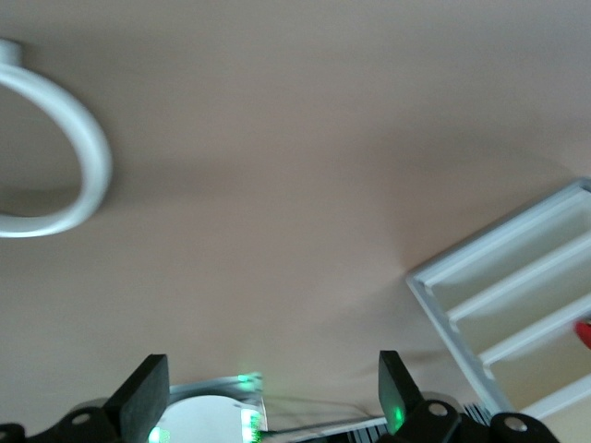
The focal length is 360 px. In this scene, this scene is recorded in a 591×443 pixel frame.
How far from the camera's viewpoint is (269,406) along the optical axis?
2.223 ft

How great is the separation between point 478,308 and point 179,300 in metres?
0.39

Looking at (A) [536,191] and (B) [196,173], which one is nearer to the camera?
(B) [196,173]

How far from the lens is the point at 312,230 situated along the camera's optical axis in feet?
1.46

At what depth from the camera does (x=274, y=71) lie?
0.32m

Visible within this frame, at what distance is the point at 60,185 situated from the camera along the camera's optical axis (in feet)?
1.12

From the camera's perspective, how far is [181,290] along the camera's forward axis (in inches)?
17.98

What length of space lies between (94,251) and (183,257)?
0.312 feet

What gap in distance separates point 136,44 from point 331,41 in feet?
0.54

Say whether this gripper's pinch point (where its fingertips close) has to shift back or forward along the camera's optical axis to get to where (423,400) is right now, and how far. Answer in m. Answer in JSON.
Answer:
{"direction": "back", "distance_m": 0.051}

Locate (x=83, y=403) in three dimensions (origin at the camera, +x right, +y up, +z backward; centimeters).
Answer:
(-33.7, -28.0, -55.5)

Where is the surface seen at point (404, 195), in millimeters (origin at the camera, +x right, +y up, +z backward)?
(131, 37, -441)

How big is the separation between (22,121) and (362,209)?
0.35 meters

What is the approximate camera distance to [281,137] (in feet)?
1.19

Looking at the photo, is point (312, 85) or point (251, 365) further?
point (251, 365)

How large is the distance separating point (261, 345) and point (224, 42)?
0.43 metres

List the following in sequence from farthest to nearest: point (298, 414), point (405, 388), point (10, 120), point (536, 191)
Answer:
1. point (298, 414)
2. point (536, 191)
3. point (10, 120)
4. point (405, 388)

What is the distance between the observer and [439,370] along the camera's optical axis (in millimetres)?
737

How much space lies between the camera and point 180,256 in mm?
424

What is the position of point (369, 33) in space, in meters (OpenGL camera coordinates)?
(0.064, 0.173, -0.321)

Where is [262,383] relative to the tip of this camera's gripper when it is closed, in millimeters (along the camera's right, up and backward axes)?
(-52, -215, -462)

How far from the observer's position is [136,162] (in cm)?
34.7

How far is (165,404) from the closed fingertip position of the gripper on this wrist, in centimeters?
4.9

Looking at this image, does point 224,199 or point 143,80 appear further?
point 224,199

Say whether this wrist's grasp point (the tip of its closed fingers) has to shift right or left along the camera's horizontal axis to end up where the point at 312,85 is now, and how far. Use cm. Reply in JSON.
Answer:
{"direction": "right", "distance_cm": 2.4}

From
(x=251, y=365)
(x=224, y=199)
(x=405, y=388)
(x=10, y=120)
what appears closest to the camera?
(x=405, y=388)

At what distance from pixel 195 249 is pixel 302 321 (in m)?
0.21
